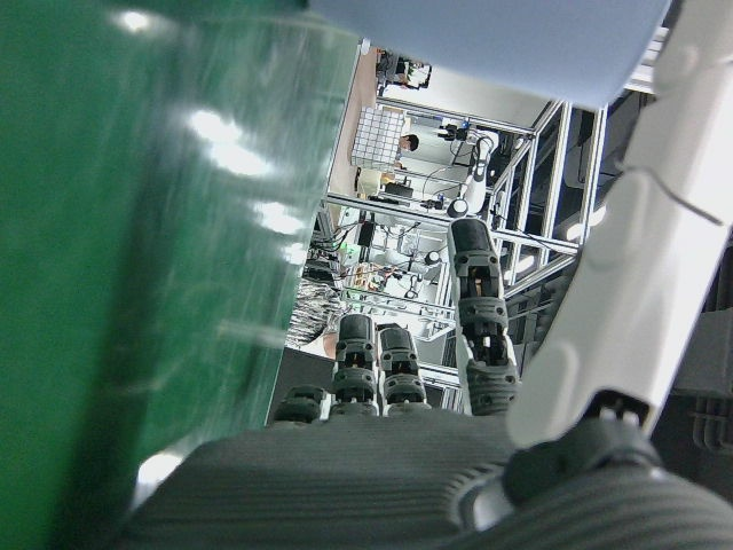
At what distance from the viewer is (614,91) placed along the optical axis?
0.332 feet

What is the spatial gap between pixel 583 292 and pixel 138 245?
0.202ft

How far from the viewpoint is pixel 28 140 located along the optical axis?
1.84 inches

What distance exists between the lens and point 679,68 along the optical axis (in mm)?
71

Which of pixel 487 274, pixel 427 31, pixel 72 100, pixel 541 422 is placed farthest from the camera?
pixel 487 274

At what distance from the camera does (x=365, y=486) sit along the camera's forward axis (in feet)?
0.250

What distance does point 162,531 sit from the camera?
0.242 ft

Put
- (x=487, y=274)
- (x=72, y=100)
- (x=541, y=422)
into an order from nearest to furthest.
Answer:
(x=72, y=100)
(x=541, y=422)
(x=487, y=274)

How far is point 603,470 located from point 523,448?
13mm

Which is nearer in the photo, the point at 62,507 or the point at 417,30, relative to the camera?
the point at 62,507

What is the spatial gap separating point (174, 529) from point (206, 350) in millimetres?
59

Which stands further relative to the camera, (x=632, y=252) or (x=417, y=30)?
(x=417, y=30)

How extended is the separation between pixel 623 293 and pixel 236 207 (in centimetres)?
8.4

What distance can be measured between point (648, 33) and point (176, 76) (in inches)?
2.92

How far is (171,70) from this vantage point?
0.070m

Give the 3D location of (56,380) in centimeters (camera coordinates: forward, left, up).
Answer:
(6.1, 3.6, -1.2)

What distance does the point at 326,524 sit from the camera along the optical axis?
7.1 centimetres

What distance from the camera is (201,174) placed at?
3.60 inches

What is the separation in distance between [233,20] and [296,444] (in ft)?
0.233

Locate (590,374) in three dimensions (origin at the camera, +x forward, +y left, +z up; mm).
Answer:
(70, -29, -12)

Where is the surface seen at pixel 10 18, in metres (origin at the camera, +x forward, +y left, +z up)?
(0.041, 0.028, 0.020)

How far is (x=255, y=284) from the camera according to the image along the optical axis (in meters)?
0.195
